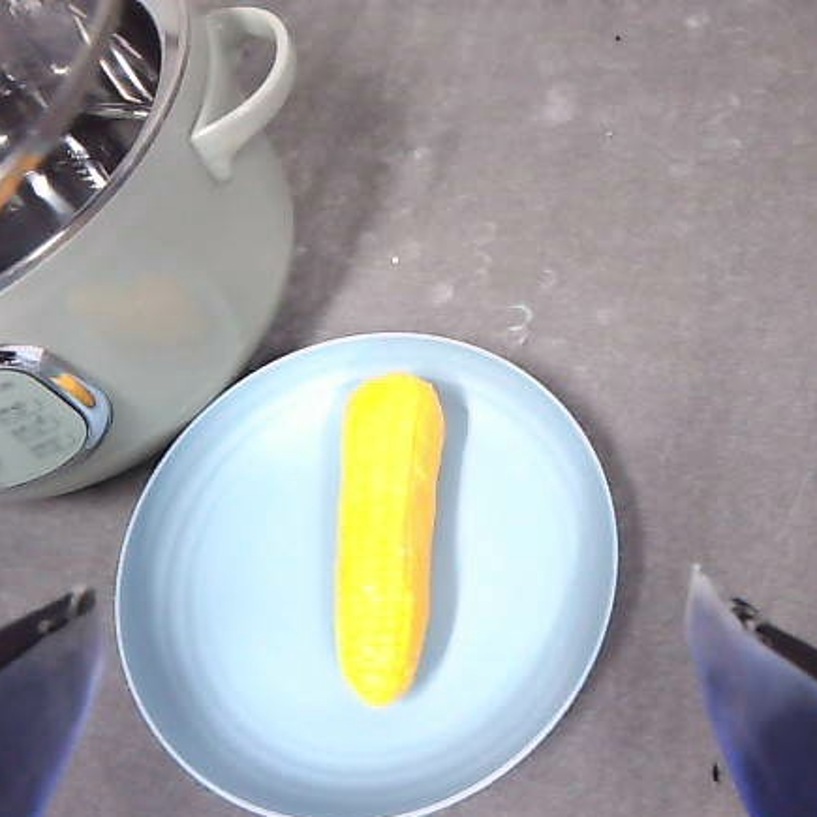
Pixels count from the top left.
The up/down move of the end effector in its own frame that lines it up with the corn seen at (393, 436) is 4.3 cm down.
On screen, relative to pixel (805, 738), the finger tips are higher.
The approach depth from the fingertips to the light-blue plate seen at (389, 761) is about 13.0 cm.
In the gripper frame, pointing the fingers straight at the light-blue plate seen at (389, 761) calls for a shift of 0.4 cm to the left and 14.4 cm down.
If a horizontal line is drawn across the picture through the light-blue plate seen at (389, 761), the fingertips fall above it.
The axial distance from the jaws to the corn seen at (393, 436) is 19.4 cm.
